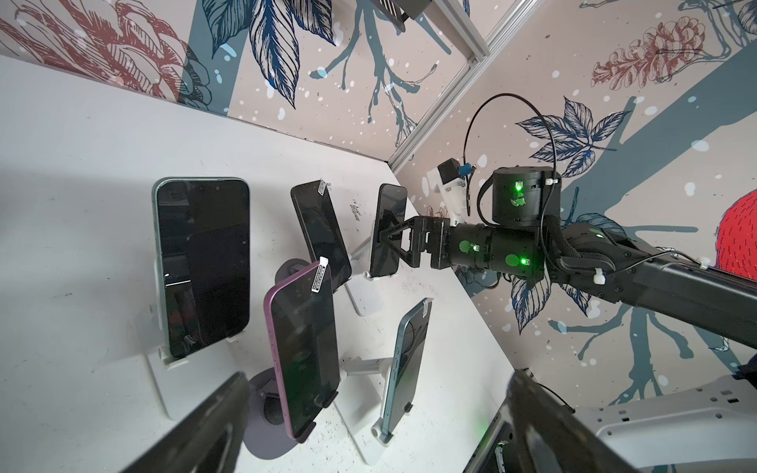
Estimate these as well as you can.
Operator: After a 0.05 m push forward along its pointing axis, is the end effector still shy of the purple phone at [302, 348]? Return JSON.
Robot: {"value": true}
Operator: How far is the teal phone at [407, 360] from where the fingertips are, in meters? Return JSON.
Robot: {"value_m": 0.227}
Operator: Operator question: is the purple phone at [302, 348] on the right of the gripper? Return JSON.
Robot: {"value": false}
